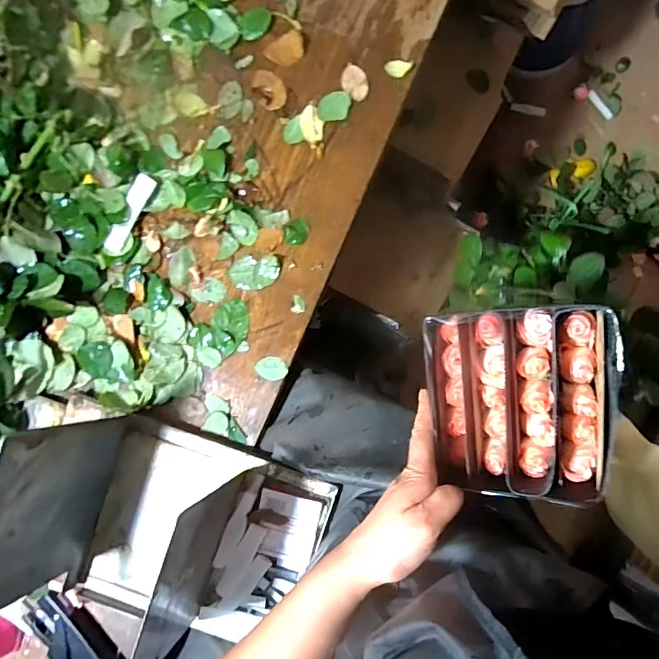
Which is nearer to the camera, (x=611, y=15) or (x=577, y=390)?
(x=577, y=390)

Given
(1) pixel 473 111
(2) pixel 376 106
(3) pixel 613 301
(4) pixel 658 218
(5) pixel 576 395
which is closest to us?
(5) pixel 576 395

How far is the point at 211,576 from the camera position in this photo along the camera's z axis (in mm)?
499

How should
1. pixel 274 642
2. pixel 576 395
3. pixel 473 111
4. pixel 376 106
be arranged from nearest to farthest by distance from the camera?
pixel 274 642, pixel 576 395, pixel 376 106, pixel 473 111

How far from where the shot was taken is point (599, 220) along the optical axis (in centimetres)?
116.5

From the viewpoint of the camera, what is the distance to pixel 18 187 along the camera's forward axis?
0.57 m

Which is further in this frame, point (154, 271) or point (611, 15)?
point (611, 15)

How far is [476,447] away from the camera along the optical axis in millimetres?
371

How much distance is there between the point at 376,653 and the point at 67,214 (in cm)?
56.4

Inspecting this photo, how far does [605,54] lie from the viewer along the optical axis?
1.26 meters

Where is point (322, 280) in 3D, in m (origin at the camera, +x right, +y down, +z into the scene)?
(-0.004, -0.049, 0.535)

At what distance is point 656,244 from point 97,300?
4.133 ft

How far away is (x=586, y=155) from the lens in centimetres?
122.7

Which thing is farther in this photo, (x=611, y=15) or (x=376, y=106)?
(x=611, y=15)

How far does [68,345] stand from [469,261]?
548mm

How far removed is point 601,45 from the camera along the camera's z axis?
126.0 cm

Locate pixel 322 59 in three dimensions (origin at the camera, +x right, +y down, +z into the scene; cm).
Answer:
(-0.2, -29.0, 55.9)

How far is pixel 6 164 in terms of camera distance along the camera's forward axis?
557mm

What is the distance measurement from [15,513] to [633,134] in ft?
4.97

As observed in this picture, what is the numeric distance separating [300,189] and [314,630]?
0.44 m

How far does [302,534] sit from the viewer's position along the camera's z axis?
0.49 m

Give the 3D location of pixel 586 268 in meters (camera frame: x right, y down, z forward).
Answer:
(0.307, -0.068, 0.519)

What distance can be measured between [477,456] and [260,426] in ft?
0.86
